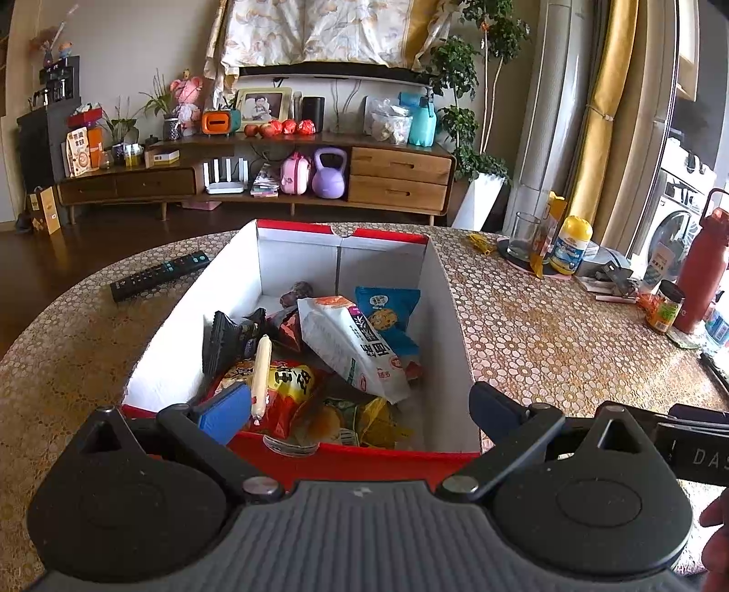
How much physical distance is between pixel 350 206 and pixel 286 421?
1638 millimetres

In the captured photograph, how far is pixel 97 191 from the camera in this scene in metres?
1.555

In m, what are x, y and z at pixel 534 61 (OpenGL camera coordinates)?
(0.885, 1.246, -1.258)

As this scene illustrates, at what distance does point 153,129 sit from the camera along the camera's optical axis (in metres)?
1.624

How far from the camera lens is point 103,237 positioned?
1519mm

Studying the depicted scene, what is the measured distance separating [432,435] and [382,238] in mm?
219

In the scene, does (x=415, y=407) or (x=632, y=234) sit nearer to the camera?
(x=415, y=407)

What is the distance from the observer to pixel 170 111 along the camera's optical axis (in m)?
1.522

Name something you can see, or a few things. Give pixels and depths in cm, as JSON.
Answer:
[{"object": "black remote", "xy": [160, 276], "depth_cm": 42.8}, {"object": "red-yellow bag", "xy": [287, 387], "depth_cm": 25.6}, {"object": "pale sausage stick", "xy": [262, 369], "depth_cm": 25.5}, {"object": "blue cookie pack", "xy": [387, 310], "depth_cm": 32.0}, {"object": "red cardboard box", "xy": [449, 319], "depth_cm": 27.0}, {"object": "white bag", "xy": [351, 349], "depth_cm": 27.0}]

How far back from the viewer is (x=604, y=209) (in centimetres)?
135.0

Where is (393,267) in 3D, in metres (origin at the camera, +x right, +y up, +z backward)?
(0.037, 0.043, -0.401)

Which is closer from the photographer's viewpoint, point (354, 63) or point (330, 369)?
point (330, 369)

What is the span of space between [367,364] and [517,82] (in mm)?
1852

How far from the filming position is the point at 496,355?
38.6 cm

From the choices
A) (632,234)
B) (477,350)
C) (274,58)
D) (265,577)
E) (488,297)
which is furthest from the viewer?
(274,58)

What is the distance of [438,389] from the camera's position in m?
0.270

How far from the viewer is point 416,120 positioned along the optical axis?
4.961 ft

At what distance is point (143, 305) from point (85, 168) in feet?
6.827
